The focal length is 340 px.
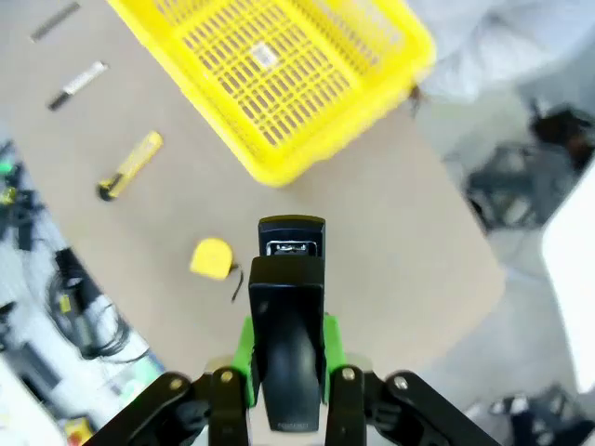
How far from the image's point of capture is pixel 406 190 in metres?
0.48

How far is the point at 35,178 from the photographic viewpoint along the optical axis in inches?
18.85

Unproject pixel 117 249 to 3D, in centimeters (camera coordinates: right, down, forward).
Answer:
(-27.5, 2.5, 49.2)

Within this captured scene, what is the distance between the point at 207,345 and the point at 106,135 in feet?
1.23

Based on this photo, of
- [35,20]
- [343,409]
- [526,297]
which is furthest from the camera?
[526,297]

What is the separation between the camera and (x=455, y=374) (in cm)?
142.8

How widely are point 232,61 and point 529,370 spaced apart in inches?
76.82

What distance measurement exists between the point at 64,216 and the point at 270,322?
53.1 centimetres

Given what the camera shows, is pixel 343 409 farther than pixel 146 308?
No

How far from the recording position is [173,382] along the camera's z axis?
0.315ft

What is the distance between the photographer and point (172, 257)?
1.644 ft

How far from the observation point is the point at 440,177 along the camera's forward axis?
1.531 feet

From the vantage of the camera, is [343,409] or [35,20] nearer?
[343,409]

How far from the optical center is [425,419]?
0.08 metres

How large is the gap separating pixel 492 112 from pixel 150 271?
1.38 metres

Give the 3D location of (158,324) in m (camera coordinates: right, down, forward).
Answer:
(-0.218, 0.149, 0.517)

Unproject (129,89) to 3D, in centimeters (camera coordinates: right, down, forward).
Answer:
(-25.0, -22.4, 45.4)

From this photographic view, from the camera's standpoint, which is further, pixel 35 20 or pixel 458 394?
pixel 458 394

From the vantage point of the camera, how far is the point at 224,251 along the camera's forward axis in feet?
1.57

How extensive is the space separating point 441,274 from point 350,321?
162mm

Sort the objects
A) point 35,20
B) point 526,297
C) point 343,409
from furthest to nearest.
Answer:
point 526,297, point 35,20, point 343,409

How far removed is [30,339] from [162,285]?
0.50m

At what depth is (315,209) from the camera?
1.596ft
